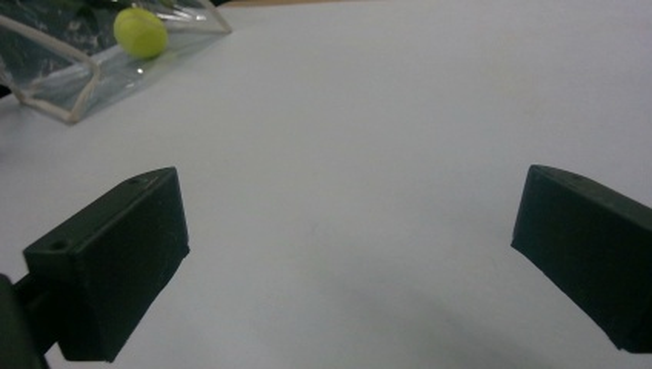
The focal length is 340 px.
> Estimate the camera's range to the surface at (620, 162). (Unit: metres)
0.159
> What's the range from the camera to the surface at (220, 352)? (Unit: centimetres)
14.1
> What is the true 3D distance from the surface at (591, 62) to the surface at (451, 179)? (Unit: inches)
5.6
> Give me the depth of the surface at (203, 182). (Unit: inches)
9.3
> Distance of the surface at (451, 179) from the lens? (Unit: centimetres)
17.9
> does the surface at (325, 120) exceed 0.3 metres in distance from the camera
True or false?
False.
